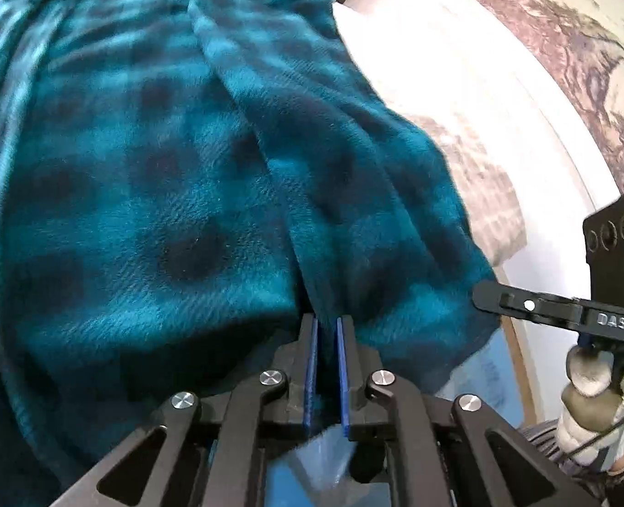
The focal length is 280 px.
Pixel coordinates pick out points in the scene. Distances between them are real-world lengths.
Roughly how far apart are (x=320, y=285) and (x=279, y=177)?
0.197ft

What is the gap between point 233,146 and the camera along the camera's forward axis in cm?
14.5

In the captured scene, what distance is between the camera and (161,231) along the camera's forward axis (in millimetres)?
114

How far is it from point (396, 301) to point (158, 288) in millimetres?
119

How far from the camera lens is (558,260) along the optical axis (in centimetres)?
73.8

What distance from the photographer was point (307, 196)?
14.7 cm

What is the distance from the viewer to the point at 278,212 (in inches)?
5.59

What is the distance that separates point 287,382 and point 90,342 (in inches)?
3.07

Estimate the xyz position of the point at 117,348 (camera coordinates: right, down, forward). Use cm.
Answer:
(-7.7, 3.7, 8.8)

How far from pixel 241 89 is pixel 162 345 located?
0.471 feet

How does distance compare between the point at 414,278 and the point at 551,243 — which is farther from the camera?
the point at 551,243

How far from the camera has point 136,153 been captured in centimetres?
12.0

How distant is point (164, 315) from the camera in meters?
0.101

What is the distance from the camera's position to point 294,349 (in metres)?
0.099

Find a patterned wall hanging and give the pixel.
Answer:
(609, 77)

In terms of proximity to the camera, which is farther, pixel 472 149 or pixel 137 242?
pixel 472 149

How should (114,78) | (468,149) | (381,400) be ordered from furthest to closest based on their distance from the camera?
(468,149) → (114,78) → (381,400)

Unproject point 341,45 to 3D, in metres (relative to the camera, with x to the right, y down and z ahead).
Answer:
(0.028, -0.224, 0.244)
